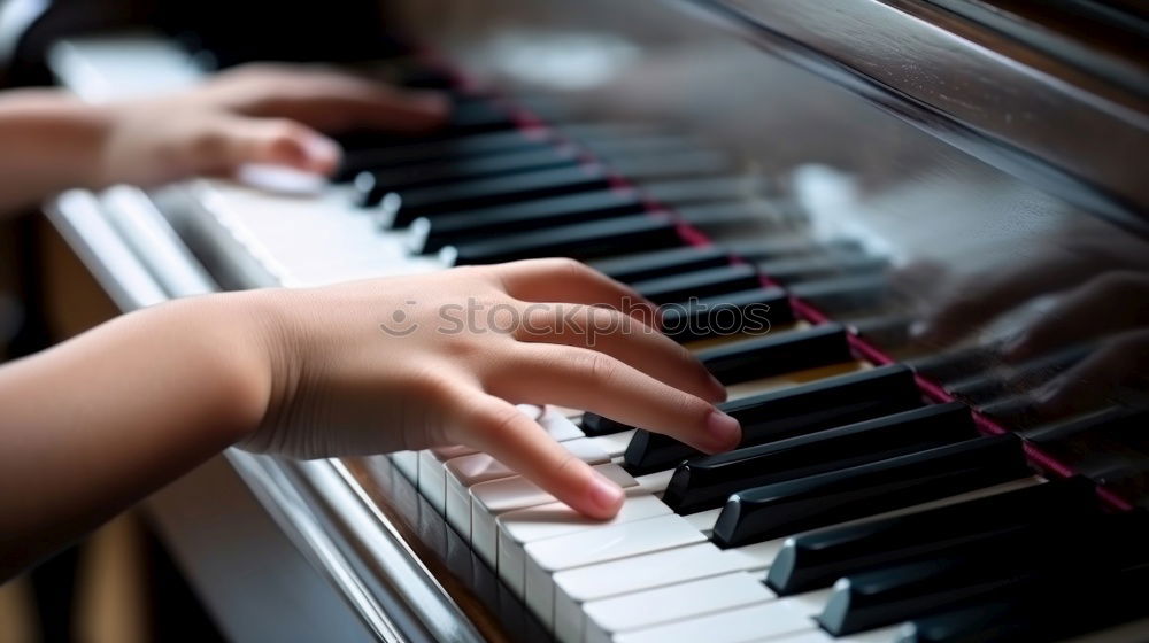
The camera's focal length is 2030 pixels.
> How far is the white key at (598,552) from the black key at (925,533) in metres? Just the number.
0.087
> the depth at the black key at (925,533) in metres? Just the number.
0.538
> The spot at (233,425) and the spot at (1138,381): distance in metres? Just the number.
0.247
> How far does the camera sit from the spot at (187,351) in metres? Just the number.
0.565
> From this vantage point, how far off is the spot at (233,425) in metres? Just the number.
0.562
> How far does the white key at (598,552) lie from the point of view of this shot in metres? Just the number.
0.531
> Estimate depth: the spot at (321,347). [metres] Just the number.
0.575
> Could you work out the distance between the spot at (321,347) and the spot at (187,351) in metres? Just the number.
0.037
